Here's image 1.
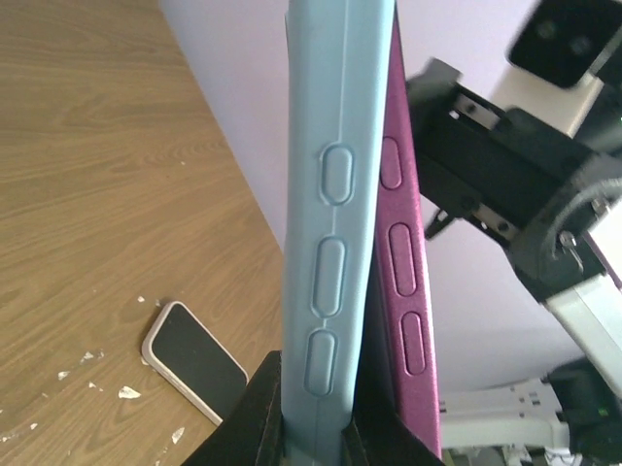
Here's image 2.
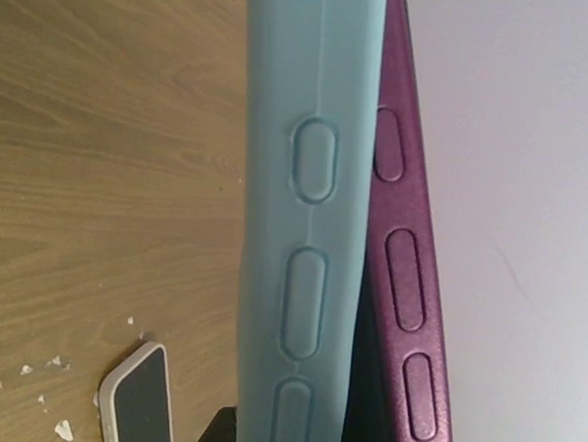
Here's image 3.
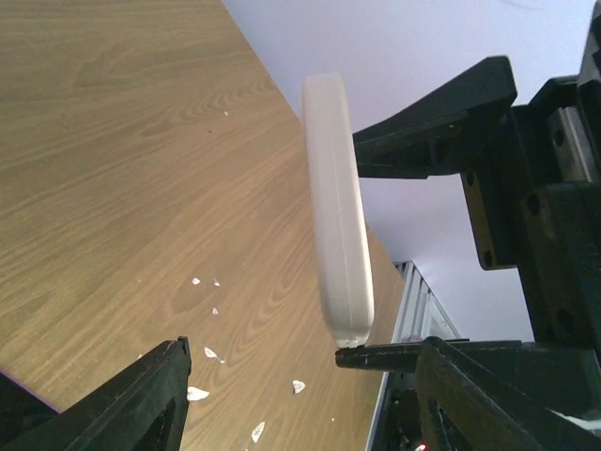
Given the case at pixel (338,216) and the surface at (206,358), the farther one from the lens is the surface at (206,358).
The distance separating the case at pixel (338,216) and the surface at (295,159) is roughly 45.7 cm.
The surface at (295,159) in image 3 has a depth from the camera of 52.9 cm.
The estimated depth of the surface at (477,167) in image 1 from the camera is 21.8 cm.
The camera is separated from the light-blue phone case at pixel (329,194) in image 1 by 5.3 cm.
